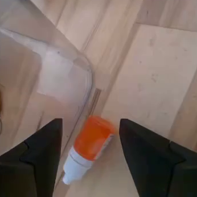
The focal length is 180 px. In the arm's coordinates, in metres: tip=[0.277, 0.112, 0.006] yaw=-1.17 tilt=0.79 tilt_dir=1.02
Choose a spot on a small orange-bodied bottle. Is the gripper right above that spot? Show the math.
Small orange-bodied bottle: pixel (87, 146)
Where the gripper would land: (96, 129)
Gap right in the image: about -0.007 m
Gap up in the image: about -0.010 m
Image right, in the arm's axes = (cos(yaw), sin(yaw)) = (cos(-1.17), sin(-1.17)) = (0.390, -0.921)
Image up, in the arm's axes = (-sin(yaw), cos(yaw)) = (0.921, 0.390)
Move = gap right * image right + gap up * image up = -0.007 * (0.390, -0.921) + (-0.010) * (0.921, 0.390) = (-0.012, 0.003) m
New position = tip + move = (0.277, 0.112) + (-0.012, 0.003) = (0.265, 0.115) m
Length of the move = sqrt((-0.012)^2 + 0.003^2) = 0.012 m
Lined up (within 0.02 m)? 0.012 < 0.02, so yes
